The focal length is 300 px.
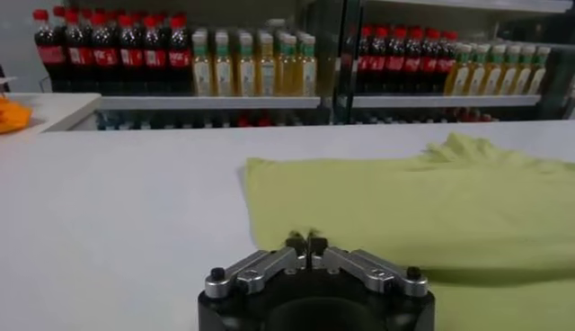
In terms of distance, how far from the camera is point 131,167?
1.262ft

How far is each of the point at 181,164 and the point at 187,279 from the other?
0.666ft

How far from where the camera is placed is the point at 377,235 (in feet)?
0.935

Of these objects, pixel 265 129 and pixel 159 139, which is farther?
pixel 265 129

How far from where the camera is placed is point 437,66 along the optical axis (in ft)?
3.645

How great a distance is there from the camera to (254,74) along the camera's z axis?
990mm

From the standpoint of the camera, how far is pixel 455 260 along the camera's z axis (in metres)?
0.250

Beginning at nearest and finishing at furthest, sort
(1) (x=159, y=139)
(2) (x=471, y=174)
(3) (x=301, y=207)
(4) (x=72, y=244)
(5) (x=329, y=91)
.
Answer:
1. (4) (x=72, y=244)
2. (3) (x=301, y=207)
3. (2) (x=471, y=174)
4. (1) (x=159, y=139)
5. (5) (x=329, y=91)

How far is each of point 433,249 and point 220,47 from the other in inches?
34.83

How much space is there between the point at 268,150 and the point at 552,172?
419 mm

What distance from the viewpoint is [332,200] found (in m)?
0.338

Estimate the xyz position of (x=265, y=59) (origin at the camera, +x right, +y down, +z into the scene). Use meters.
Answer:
(-0.073, -0.363, 0.978)

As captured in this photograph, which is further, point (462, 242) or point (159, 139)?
point (159, 139)

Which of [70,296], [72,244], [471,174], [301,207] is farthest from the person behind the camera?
[471,174]

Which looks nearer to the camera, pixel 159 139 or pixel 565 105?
pixel 159 139

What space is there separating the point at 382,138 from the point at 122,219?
41.8cm

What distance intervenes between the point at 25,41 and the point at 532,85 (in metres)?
1.826

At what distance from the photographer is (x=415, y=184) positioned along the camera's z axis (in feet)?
1.245

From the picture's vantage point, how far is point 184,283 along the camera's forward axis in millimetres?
227

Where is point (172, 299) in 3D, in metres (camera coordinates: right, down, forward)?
(-0.084, 0.094, 0.213)

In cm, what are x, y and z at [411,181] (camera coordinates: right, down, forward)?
(16.3, 1.5, 38.8)

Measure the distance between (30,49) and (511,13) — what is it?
6.180 feet

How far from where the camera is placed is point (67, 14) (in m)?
0.861
